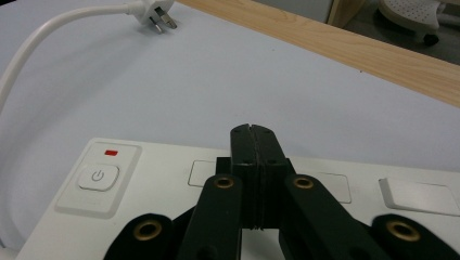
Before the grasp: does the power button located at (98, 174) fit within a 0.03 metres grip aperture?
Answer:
yep
